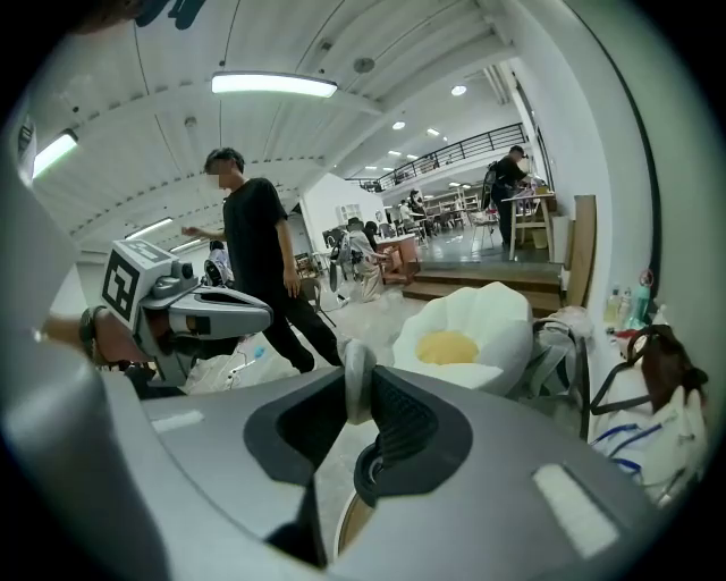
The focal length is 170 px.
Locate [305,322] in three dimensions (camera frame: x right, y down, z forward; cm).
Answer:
(-39.4, 25.9, 108.0)

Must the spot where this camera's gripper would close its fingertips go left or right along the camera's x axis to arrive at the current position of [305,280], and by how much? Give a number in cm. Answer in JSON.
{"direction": "left", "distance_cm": 67.8}

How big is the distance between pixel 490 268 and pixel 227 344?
245.0 centimetres

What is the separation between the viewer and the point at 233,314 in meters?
0.144

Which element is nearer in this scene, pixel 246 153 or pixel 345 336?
pixel 345 336

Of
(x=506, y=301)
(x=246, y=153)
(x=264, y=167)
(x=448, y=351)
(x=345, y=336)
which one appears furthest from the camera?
(x=264, y=167)

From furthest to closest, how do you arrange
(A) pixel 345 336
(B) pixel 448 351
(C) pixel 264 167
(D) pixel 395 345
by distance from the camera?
(C) pixel 264 167
(A) pixel 345 336
(D) pixel 395 345
(B) pixel 448 351

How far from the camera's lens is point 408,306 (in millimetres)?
2085

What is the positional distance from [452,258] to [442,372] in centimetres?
226.8

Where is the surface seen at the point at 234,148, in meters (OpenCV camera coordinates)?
(-2.088, -2.156, 1.887)

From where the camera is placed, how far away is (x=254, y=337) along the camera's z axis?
7.446ft

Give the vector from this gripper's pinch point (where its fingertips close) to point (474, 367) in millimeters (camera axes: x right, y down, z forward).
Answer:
(477, 308, 518)

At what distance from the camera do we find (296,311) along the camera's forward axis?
1.069 metres

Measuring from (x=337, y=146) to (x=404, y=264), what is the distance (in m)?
2.732

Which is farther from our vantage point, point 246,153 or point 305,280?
point 246,153

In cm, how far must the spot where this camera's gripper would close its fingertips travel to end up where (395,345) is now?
118.2

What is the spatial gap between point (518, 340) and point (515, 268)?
5.217ft

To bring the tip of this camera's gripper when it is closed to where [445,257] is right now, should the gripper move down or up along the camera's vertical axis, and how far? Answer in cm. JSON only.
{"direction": "up", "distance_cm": 50.1}

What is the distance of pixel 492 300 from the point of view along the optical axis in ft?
2.925

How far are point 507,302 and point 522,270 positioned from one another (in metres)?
1.351

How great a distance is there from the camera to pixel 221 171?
76.2 cm

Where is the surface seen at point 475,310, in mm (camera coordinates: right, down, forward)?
(725, 177, 1009)

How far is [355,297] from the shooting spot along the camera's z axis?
9.360 feet

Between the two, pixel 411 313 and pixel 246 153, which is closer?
pixel 411 313

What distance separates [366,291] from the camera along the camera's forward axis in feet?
8.285

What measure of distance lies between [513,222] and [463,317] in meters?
1.495

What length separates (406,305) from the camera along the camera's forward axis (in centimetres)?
211.6
